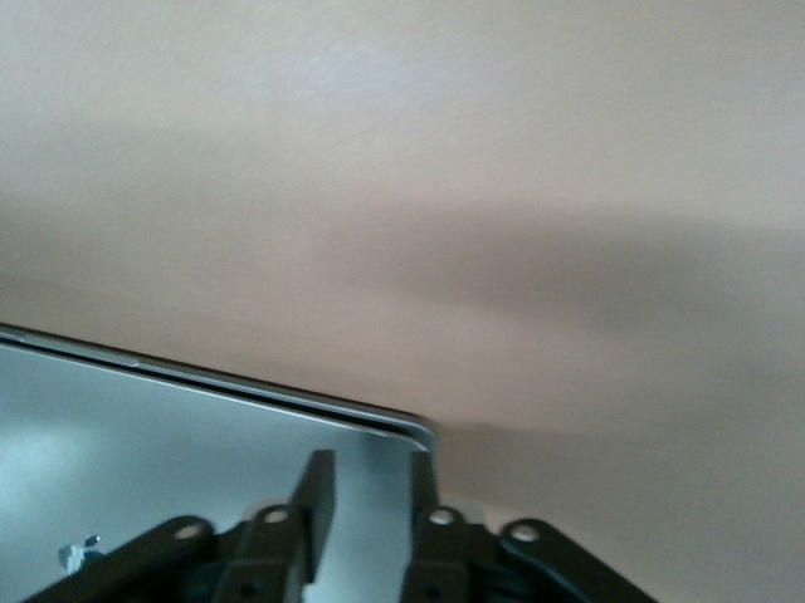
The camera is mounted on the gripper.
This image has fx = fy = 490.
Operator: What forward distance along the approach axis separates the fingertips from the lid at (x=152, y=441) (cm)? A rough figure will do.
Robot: 4cm
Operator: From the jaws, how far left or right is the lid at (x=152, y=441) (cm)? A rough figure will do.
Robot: Left: 10cm
